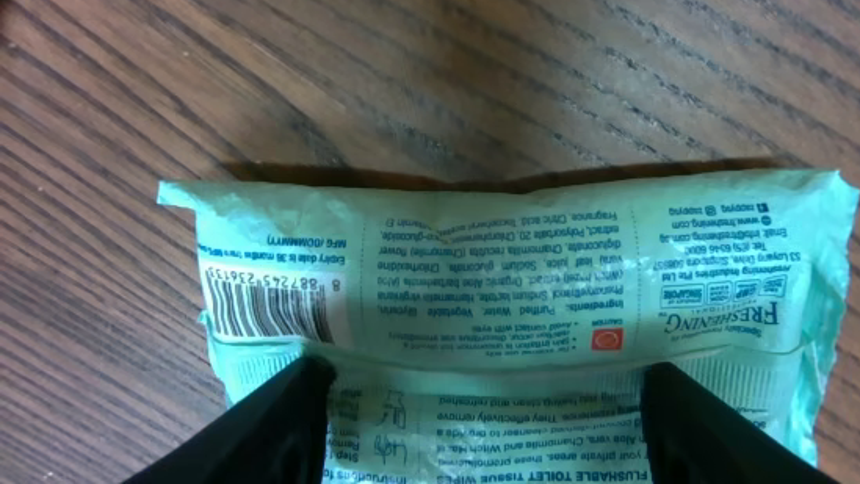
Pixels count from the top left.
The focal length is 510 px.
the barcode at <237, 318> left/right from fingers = 4.4 centimeters left
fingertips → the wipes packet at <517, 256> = 2.9 centimeters
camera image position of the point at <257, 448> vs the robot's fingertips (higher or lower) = lower
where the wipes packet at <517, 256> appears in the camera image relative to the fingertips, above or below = above
